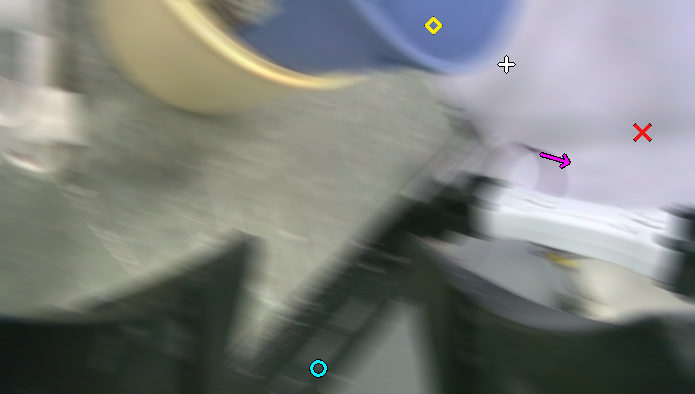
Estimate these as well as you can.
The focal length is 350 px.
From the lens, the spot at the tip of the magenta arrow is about 0.67m away.
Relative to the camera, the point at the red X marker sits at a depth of 0.56m.
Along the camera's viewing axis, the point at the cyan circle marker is 0.46m out.
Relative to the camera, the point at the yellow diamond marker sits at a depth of 0.25m.
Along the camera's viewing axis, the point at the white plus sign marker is 0.64m out.
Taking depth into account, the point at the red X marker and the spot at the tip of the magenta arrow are 0.13m apart.
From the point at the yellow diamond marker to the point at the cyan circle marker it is 0.42m.
